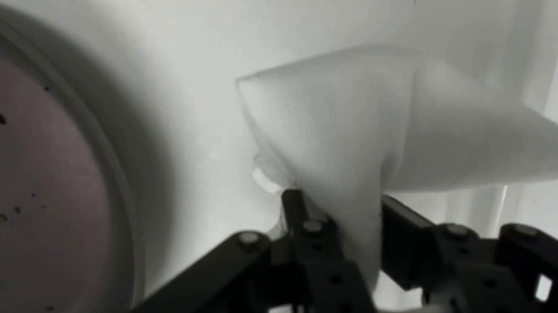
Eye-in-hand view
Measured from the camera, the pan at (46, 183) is 29.3 centimetres away.
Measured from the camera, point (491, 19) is 25.4 centimetres away.
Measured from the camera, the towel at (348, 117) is 16.1 centimetres away.
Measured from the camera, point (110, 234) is 29.9 centimetres away.
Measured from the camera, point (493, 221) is 27.6 centimetres away.
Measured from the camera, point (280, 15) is 25.7 centimetres away.
